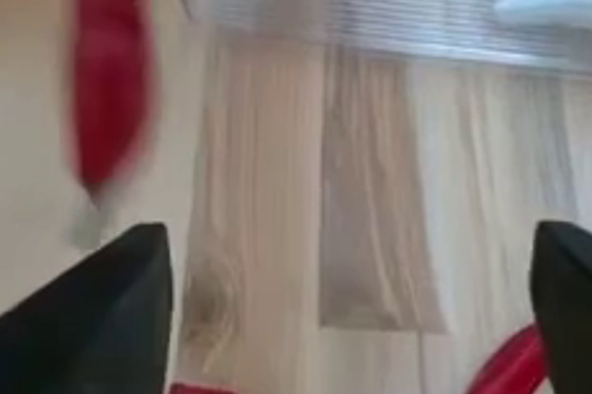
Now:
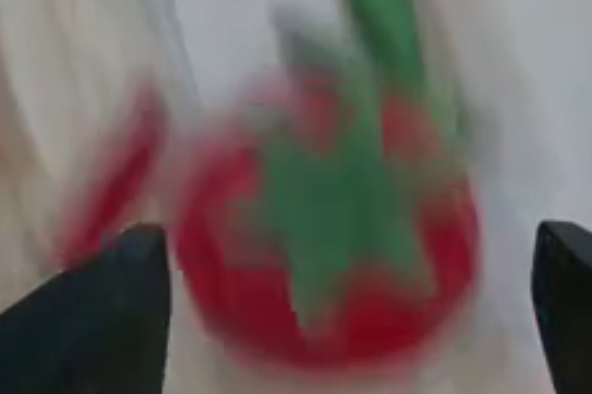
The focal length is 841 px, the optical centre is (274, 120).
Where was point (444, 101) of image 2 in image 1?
out of view
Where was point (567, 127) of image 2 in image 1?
out of view
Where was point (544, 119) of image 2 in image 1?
out of view
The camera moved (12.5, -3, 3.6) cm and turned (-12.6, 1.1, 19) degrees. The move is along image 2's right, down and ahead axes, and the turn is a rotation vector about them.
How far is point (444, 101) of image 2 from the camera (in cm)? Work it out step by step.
In image 1: out of view, so can't triangulate
Estimated depth: about 23.0 cm
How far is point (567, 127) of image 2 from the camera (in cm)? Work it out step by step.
In image 1: out of view, so can't triangulate
Estimated depth: about 22.5 cm
